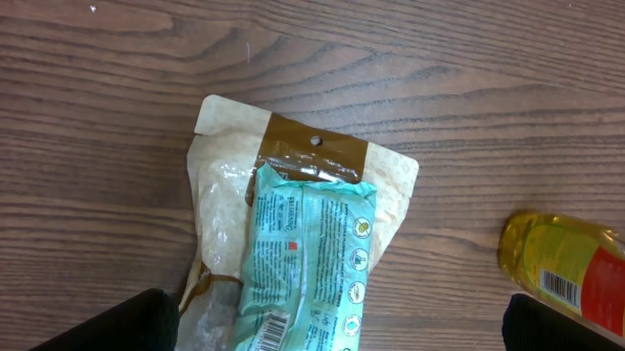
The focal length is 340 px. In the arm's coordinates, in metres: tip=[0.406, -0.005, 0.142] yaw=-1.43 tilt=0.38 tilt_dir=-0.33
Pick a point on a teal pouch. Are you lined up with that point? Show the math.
Teal pouch: at (298, 321)
Spot straight below the gripper: (302, 224)
Gap right in the picture ~ -0.003 m
Gap up in the picture ~ -0.056 m
Picture right, in the arm's axes = (cos(yaw), sin(yaw)) = (cos(-1.43), sin(-1.43)) = (0.140, -0.990)
Picture up, in the arm's axes = (-sin(yaw), cos(yaw)) = (0.990, 0.140)
Move = gap right * picture right + gap up * picture up = -0.003 * (0.140, -0.990) + (-0.056) * (0.990, 0.140) = (-0.056, -0.005) m
New position = tip + move = (0.406, -0.005) + (-0.056, -0.005) = (0.350, -0.010) m
Length of the move = sqrt((-0.056)**2 + (-0.005)**2) = 0.056 m
Lined up (within 0.02 m)? 0.056 >= 0.02, so no
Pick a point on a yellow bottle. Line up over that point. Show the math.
Yellow bottle: at (566, 258)
Spot straight below the gripper: (302, 224)
Gap right in the picture ~ 0.166 m
Gap up in the picture ~ -0.024 m
Picture right, in the arm's axes = (cos(yaw), sin(yaw)) = (cos(-1.43), sin(-1.43)) = (0.140, -0.990)
Picture up, in the arm's axes = (-sin(yaw), cos(yaw)) = (0.990, 0.140)
Move = gap right * picture right + gap up * picture up = 0.166 * (0.140, -0.990) + (-0.024) * (0.990, 0.140) = (-0.001, -0.168) m
New position = tip + move = (0.406, -0.005) + (-0.001, -0.168) = (0.405, -0.173) m
Length of the move = sqrt((-0.001)**2 + (-0.168)**2) = 0.168 m
Lined up before moving (within 0.02 m)? 0.168 >= 0.02, so no
